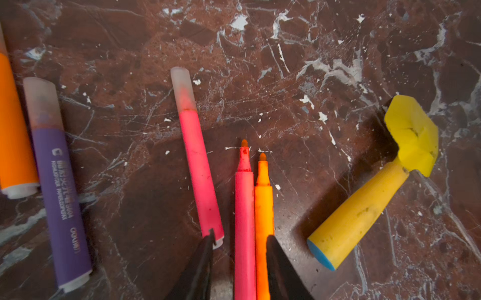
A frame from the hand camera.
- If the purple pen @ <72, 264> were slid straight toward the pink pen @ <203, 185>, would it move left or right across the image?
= right
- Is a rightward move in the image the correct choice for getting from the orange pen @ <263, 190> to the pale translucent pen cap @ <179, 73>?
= no
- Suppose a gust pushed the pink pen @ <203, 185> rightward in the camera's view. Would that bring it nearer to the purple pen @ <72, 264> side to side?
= no
